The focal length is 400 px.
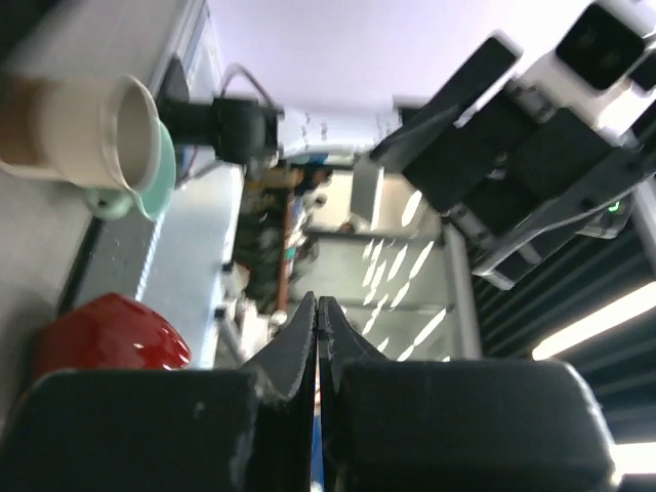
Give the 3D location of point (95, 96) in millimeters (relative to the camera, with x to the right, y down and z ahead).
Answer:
(-142, -92, 243)

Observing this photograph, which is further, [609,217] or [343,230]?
[343,230]

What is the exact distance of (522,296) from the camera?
3.71 metres

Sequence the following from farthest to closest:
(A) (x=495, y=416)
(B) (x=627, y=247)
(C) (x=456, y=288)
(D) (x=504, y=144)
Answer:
(C) (x=456, y=288) > (B) (x=627, y=247) > (D) (x=504, y=144) > (A) (x=495, y=416)

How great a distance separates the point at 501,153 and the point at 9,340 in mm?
355

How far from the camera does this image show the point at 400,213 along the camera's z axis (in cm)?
477.5

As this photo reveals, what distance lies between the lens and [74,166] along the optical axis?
251mm

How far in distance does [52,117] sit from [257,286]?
3.66 m

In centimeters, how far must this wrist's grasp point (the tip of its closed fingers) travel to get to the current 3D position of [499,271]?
13.4

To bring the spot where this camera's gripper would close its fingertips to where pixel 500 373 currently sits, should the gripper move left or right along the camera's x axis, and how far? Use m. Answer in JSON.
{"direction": "right", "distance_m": 0.018}

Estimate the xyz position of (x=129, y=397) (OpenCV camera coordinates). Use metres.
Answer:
(-0.016, 0.012, 0.033)

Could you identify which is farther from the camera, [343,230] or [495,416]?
[343,230]

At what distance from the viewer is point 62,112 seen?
24.0 centimetres

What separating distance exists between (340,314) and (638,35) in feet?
0.76

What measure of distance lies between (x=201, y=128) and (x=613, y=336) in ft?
9.76

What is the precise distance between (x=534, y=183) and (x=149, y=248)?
444mm

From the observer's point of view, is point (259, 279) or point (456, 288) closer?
point (259, 279)

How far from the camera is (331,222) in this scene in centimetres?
473.8

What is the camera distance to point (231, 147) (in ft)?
1.67

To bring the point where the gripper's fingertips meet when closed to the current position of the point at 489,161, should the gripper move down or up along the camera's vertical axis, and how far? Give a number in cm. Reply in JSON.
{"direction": "up", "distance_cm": 7.3}

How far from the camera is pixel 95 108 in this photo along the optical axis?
240 mm

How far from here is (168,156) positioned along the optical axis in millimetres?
410

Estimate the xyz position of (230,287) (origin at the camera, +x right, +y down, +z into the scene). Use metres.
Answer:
(-0.245, 0.097, 0.999)

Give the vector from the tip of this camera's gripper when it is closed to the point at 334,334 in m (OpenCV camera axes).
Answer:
(0.005, 0.003, -0.051)

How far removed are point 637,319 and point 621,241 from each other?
1.675 feet

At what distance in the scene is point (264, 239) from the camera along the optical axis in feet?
12.73

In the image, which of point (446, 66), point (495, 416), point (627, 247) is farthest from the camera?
point (627, 247)
